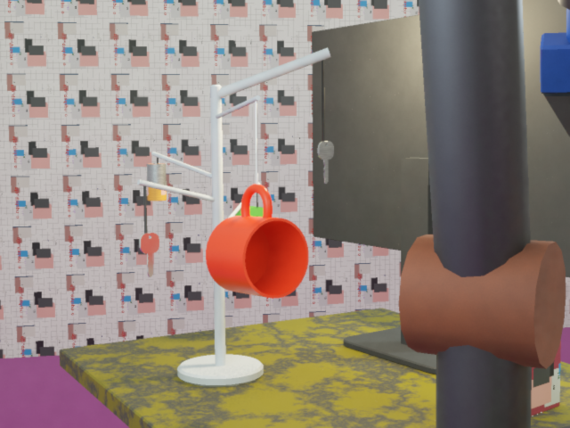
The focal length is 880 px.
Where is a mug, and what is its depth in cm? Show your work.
Pixel: (265, 251)
Endpoints: (223, 221), (299, 283)
Apparent size = sqrt((299 - 223)^2 + (283 - 221)^2) = 98 px
Real size: about 11.0 cm
Depth = focal length * real size / apparent size = 880 * 11.0 / 98 = 98.8 cm
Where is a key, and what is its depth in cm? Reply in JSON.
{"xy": [326, 155], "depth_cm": 114.1}
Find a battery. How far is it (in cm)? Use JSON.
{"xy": [157, 176], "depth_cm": 119.3}
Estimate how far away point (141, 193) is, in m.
4.226
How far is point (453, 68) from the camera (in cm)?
58.2
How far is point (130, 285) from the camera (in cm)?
425.8
